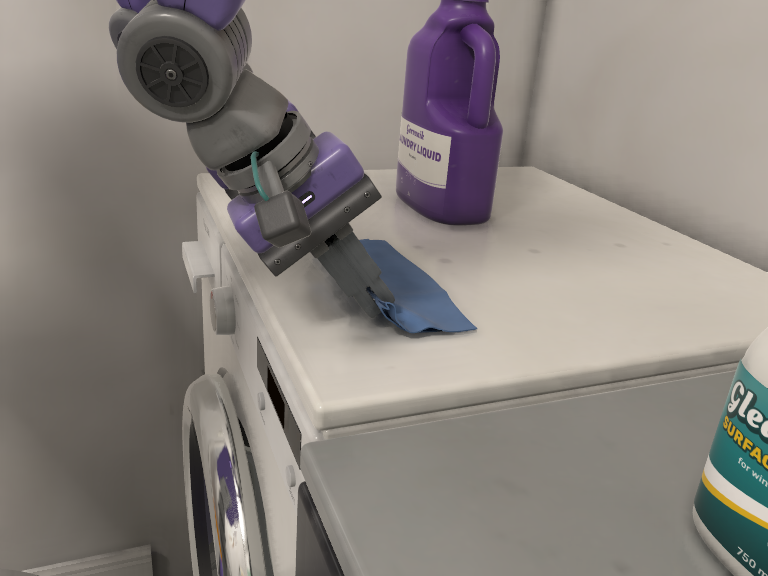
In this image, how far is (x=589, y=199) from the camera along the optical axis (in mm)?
970

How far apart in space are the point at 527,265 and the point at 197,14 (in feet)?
1.42

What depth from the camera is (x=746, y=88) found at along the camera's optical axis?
0.79m

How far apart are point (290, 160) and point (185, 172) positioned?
62.7cm

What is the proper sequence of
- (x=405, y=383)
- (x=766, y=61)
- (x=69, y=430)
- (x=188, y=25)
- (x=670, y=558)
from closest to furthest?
(x=670, y=558), (x=188, y=25), (x=405, y=383), (x=766, y=61), (x=69, y=430)

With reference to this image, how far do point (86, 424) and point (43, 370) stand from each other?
0.12 metres

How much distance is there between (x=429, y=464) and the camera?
1.300ft

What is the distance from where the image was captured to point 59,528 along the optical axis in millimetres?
1184

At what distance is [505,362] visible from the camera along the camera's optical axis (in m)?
0.52

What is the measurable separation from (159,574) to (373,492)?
3.655 ft

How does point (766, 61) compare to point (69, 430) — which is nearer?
point (766, 61)

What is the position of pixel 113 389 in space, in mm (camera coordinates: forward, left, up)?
(1117, 444, -167)

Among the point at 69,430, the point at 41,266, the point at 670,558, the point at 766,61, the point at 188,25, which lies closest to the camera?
the point at 670,558

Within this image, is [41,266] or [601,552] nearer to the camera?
[601,552]

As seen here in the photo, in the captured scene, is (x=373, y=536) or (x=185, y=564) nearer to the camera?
(x=373, y=536)

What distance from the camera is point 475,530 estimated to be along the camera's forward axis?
350 mm

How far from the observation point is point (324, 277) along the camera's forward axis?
639 mm

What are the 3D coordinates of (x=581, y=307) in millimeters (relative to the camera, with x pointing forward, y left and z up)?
(619, -180, -18)

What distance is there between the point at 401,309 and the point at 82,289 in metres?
0.67

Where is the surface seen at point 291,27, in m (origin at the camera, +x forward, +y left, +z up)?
(0.993, 0.135, 0.380)

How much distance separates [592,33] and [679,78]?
19.8cm

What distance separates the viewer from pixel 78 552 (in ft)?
4.00

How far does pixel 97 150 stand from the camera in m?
0.96
